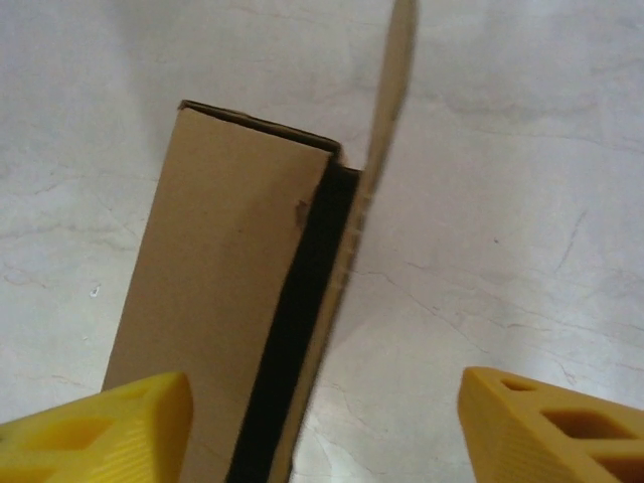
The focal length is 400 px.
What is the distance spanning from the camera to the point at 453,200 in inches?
10.26

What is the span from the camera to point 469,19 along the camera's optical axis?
0.829 feet

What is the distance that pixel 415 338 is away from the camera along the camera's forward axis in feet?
0.880

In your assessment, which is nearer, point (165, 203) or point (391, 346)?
point (165, 203)

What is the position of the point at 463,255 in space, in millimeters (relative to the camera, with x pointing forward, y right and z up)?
(262, 97, -8)

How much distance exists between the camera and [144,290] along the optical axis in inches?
4.72

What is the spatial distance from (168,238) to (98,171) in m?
0.198

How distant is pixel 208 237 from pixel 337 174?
0.137ft

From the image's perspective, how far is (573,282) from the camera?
258mm

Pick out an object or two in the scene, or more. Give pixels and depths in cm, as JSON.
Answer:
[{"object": "box", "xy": [232, 302], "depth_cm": 11.4}]

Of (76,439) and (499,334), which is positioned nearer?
(76,439)

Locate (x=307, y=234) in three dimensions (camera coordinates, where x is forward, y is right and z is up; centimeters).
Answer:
(11.0, -0.3, 0.2)

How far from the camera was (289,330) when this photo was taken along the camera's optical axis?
0.371 ft

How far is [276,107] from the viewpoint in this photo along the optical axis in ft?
0.869

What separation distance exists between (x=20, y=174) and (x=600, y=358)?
0.421 meters

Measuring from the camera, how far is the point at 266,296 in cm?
11.2

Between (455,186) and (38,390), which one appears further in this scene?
(38,390)

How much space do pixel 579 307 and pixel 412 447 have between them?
5.78 inches
